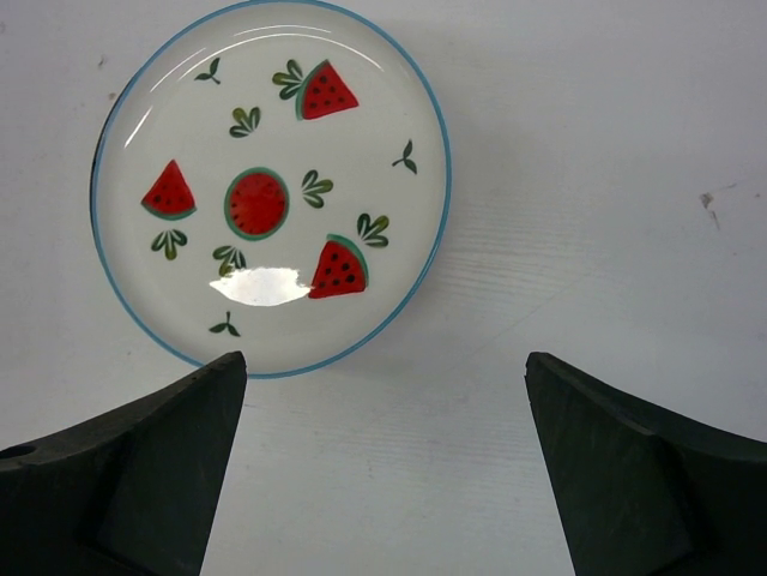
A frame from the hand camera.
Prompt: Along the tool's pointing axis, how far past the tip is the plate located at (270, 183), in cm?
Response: about 13.9 centimetres

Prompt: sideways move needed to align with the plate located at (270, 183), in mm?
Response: 63 millimetres left

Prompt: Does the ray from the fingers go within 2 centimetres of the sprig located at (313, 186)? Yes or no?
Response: no

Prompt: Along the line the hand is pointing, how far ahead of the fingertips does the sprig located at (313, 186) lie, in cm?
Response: about 13.3 centimetres

